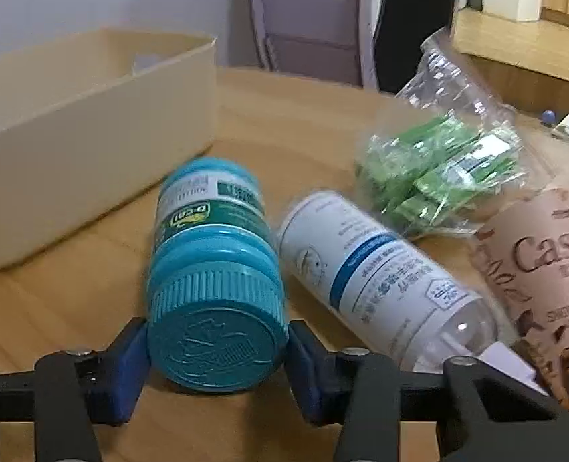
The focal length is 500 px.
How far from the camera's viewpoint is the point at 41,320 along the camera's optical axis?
194mm

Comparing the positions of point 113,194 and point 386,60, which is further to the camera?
point 386,60

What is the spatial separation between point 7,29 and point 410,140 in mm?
777

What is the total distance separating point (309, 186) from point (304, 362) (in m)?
0.174

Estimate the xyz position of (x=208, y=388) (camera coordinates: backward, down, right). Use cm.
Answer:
(-16.4, 5.4, -2.5)

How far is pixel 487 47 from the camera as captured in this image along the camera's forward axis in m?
2.031

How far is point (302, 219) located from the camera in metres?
0.201

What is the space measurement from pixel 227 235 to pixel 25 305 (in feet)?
0.356

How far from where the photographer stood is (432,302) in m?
0.157

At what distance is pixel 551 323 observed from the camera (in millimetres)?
144

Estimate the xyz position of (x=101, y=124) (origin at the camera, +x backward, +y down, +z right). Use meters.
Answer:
(-0.228, -0.052, -0.088)

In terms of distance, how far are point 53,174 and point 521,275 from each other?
201 mm

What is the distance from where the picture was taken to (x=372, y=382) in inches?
3.90

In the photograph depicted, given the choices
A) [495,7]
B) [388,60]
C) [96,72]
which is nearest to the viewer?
[96,72]

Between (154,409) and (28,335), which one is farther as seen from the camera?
(28,335)

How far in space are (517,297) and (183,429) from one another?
12.0 cm

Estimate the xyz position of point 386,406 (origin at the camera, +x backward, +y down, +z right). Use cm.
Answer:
(-8.7, 3.2, 1.9)

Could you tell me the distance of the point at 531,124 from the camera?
170.5 cm

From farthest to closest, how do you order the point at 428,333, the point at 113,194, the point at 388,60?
the point at 388,60
the point at 113,194
the point at 428,333

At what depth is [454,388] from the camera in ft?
0.300

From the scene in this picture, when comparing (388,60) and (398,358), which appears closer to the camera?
(398,358)

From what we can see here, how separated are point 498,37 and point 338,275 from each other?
250.3 centimetres

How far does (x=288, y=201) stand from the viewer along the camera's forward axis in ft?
0.907
